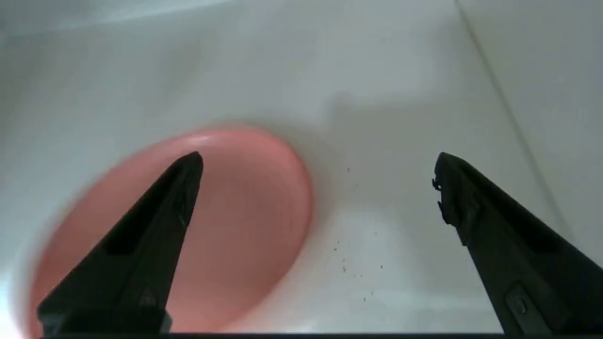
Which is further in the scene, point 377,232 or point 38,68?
point 38,68

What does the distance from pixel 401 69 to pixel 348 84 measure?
0.04 metres

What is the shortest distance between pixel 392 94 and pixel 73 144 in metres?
0.28

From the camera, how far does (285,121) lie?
22.7 centimetres

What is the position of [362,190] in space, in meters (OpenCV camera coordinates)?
(0.035, 0.012, 0.176)

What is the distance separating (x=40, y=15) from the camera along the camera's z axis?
42.6cm

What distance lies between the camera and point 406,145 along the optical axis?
18.7cm

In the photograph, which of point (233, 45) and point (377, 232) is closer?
point (377, 232)

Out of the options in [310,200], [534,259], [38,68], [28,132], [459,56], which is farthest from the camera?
[38,68]

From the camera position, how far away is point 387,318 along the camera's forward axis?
0.13 meters

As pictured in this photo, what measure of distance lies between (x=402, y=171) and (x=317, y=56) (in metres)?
0.14

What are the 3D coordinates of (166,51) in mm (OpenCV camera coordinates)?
(-151, -133, 344)

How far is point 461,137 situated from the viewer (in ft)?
0.59

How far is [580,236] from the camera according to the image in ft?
0.43

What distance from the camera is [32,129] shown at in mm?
304

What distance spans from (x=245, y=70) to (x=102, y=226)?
173mm

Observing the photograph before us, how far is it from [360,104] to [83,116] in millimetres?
269

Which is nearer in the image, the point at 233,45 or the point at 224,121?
the point at 224,121

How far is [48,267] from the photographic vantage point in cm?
19.3

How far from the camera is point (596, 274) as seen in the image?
65 mm

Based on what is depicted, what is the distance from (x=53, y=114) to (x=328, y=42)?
28.8 cm

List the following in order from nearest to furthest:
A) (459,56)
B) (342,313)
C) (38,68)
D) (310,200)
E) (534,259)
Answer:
(534,259)
(342,313)
(310,200)
(459,56)
(38,68)

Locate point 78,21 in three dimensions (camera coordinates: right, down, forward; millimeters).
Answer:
(-318, -213, 436)
